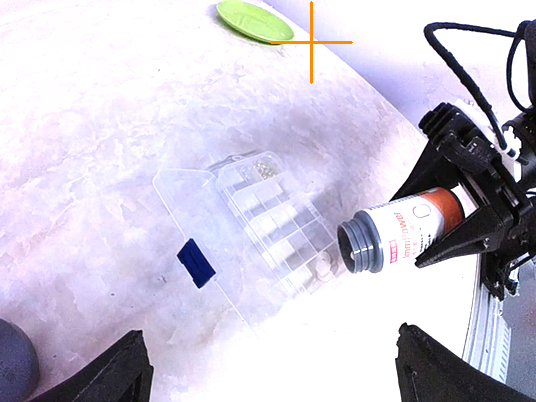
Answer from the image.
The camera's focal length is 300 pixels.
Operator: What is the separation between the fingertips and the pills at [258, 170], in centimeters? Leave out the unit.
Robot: 20.2
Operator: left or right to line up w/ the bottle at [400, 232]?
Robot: right
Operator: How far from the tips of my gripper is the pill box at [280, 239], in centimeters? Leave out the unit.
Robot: 15.6
